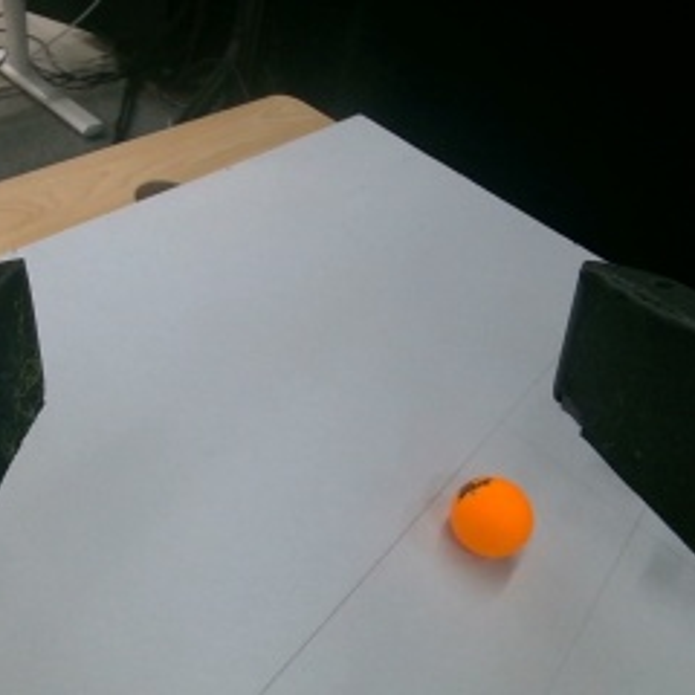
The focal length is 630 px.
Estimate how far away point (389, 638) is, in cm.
28.8
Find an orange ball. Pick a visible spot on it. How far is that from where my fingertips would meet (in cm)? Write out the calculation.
Where the fingertips would meet: pixel (287, 320), depth ≈ 10.8 cm
Orange ball: pixel (493, 511), depth ≈ 30.4 cm
Forward = object depth − fingertip depth = 30.4 − 10.8 = 19.6 cm
Right of the fingertips ≈ 10.9 cm
Down from the fingertips ≈ 8.4 cm
Distance = √(forward² + right² + down²) = √(19.6² + 10.9² + 8.4²) = 23.9 cm
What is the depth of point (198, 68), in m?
1.839
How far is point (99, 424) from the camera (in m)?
0.338
